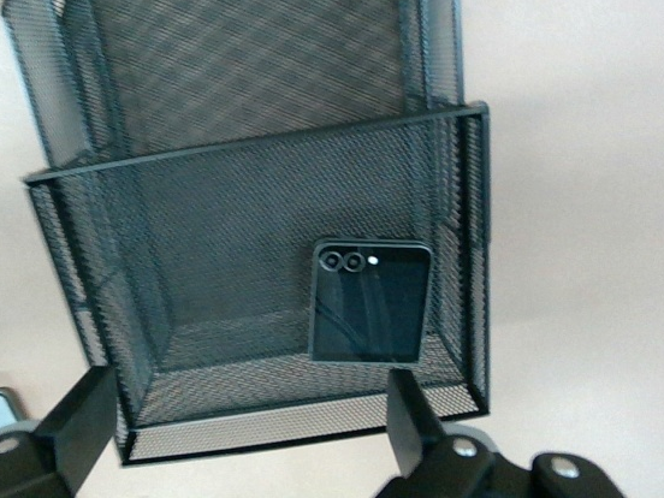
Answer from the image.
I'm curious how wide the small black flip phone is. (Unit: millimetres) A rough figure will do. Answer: 71 mm.
